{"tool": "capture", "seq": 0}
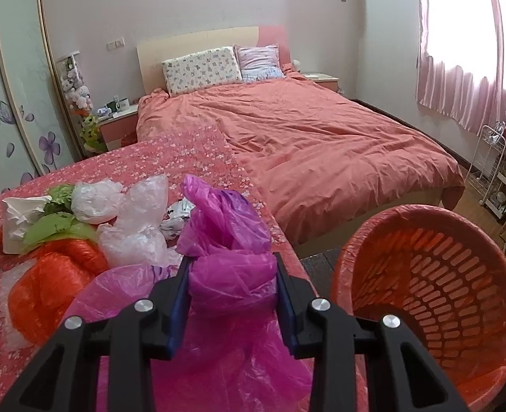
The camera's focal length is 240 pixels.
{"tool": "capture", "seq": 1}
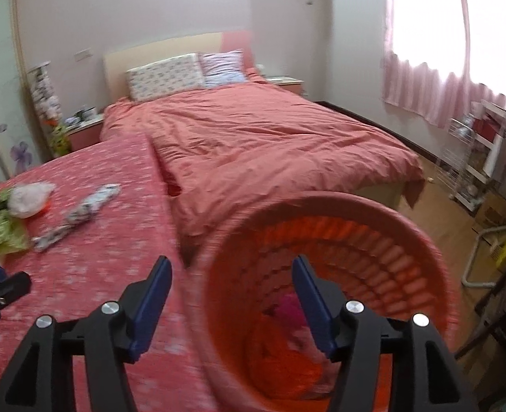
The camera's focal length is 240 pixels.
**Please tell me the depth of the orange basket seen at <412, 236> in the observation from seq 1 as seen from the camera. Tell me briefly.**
24.3 cm, roughly.

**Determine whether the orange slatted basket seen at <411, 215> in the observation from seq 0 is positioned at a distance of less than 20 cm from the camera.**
no

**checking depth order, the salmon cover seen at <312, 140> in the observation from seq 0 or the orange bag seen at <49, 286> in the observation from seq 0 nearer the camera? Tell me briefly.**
The orange bag, I think.

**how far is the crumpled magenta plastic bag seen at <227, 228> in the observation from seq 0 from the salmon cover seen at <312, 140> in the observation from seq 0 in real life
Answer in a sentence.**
They're about 95.4 cm apart.

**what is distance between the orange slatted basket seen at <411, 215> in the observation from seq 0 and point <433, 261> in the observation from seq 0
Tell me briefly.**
10.8 cm or so.

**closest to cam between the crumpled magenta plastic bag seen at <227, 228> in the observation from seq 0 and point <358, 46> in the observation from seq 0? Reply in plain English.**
the crumpled magenta plastic bag seen at <227, 228> in the observation from seq 0

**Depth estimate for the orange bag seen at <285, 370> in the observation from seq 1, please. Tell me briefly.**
Approximately 30.0 cm.

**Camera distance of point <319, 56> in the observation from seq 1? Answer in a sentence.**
The camera is 259.0 cm from point <319, 56> in the observation from seq 1.

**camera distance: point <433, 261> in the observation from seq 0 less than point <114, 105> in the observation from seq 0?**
yes

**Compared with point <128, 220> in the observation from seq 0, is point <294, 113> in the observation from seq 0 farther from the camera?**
yes

